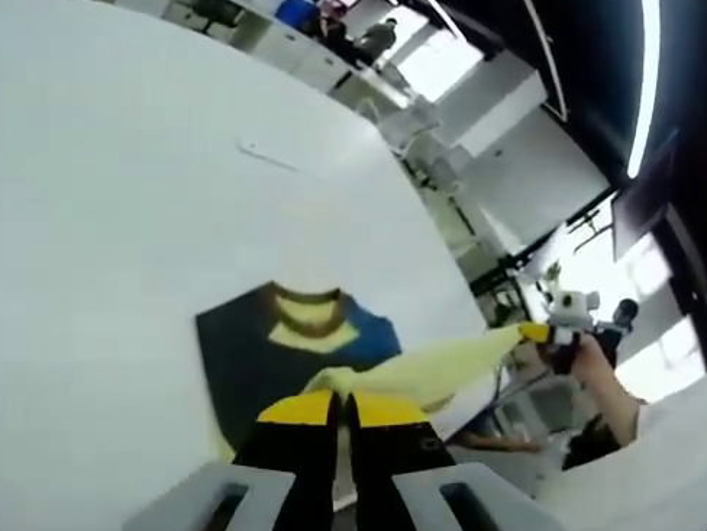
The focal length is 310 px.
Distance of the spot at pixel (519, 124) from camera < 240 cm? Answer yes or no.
No
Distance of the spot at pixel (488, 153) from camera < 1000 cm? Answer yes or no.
Yes
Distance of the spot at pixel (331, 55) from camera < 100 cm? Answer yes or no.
No
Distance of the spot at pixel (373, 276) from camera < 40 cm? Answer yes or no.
No
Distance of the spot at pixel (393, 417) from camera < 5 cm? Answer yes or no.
No
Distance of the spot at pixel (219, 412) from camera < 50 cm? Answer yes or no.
Yes
